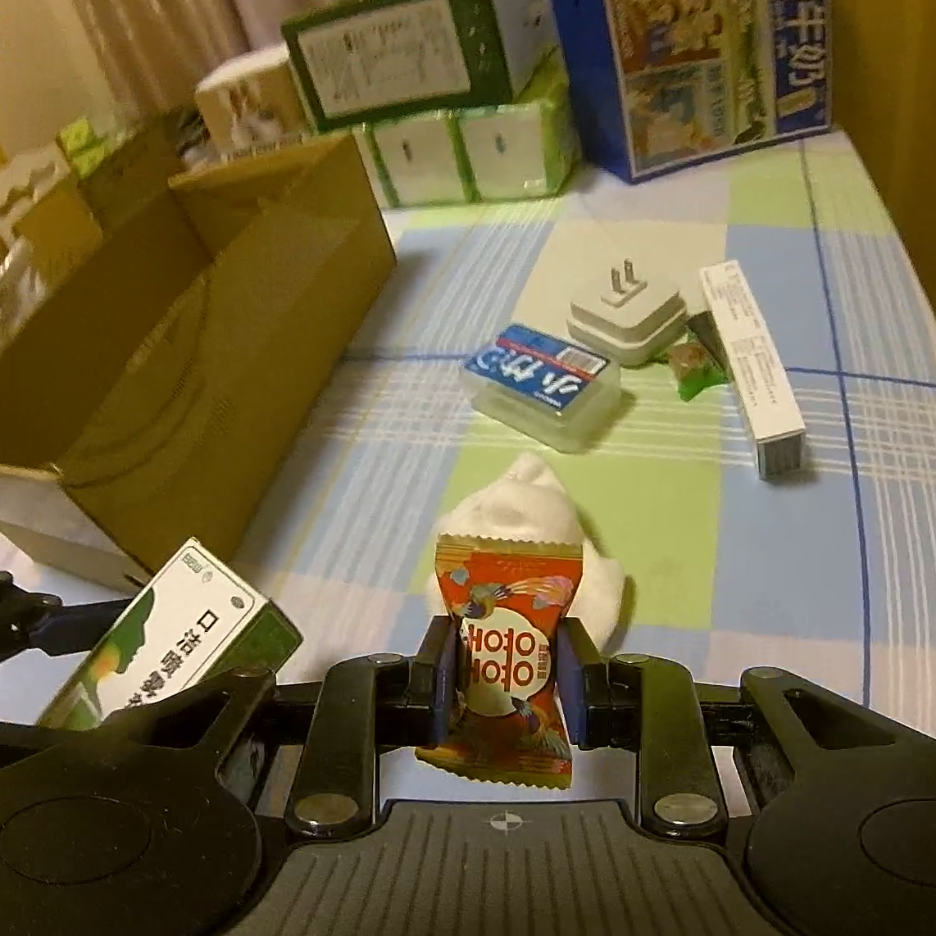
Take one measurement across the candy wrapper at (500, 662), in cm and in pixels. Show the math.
Actual span ≈ 5.9 cm
Opposite edges: (492, 780), (509, 540)
Span in pixels = sqrt((509 - 492)^2 + (780 - 540)^2) = 241 px
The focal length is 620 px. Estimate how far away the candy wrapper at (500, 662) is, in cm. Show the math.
Distance = focal length * actual span / span in pixels = 620 * 5.9 / 241 = 15.2 cm
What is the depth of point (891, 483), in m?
0.28
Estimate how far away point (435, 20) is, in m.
0.40
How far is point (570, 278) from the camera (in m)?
0.44
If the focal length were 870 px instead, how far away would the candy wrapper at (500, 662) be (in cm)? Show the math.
Distance = focal length * actual span / span in pixels = 870 * 5.9 / 241 = 21.3 cm
